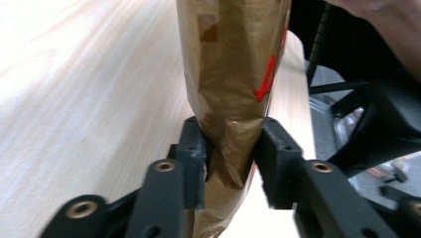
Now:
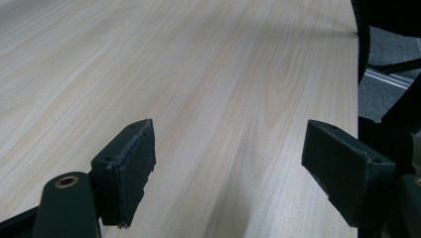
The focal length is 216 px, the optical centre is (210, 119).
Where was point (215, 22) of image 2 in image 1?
[141, 137]
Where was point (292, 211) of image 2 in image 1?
out of view
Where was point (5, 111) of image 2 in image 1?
out of view
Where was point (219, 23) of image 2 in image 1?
[147, 138]
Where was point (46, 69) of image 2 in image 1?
out of view
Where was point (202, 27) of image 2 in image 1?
[117, 151]
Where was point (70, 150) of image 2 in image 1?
out of view
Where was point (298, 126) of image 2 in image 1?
out of view
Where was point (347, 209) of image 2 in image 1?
on the gripper
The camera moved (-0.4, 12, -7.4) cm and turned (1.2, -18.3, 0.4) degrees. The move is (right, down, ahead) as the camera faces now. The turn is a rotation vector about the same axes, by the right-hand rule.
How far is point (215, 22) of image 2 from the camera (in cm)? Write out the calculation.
Match in image 1: (141, 137)
Lens distortion: small
Corrected for the turn = (141, 137) rotated by (-1.2, 18.3, -0.4) degrees = (212, 141)
Parallax in y = 141 - 22 = 119 px
Pixels from centre = 141 - 119 = 22 px
Depth = (focal length * move down - pixels from centre * move ahead) / parallax = (216 * 12 - 22 * (-7.4)) / 119 = (2592 - (-162.8)) / 119 = 2754.8 / 119 = 23.1 cm
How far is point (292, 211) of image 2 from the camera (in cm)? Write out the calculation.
Match in image 1: out of view, so can't triangulate
Depth: about 13.5 cm
